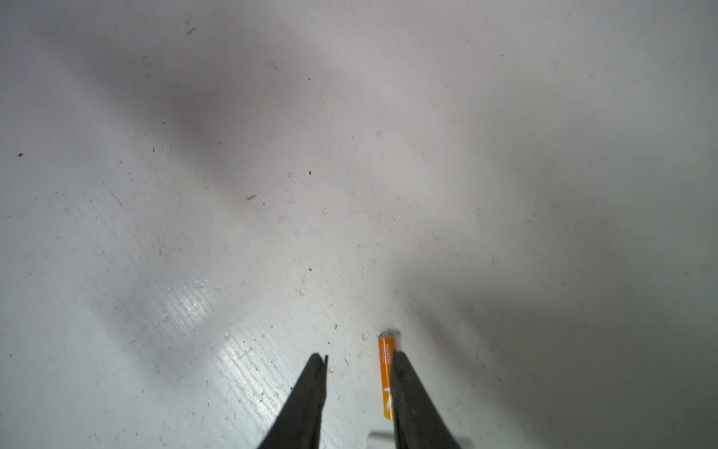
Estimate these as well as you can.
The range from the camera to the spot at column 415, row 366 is 0.161 m.
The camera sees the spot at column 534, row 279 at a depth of 0.168 m.
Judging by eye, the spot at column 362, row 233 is 0.179 m from the camera.
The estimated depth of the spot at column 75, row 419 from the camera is 0.163 m.
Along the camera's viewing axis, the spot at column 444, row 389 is 0.157 m out.
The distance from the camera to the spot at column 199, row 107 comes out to 0.205 m.
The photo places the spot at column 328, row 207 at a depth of 0.184 m.
